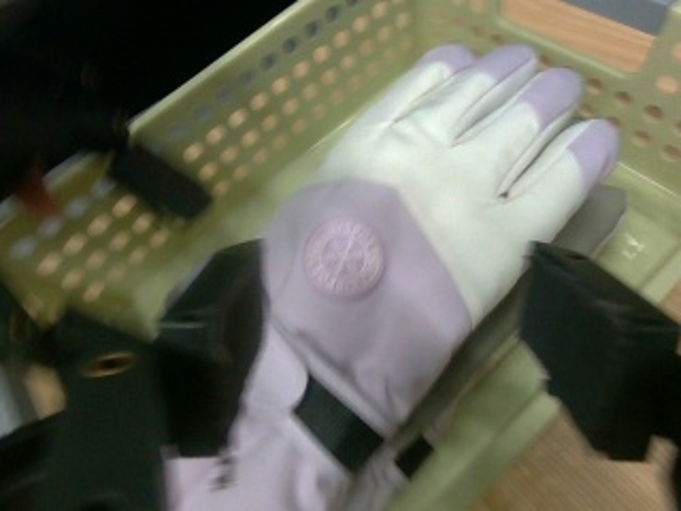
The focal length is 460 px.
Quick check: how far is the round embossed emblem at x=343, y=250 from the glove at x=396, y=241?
Estimated: 0.019 metres.

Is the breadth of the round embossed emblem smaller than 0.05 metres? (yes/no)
yes

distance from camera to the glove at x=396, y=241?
Depth: 0.165 metres.

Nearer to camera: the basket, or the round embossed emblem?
That's the round embossed emblem.

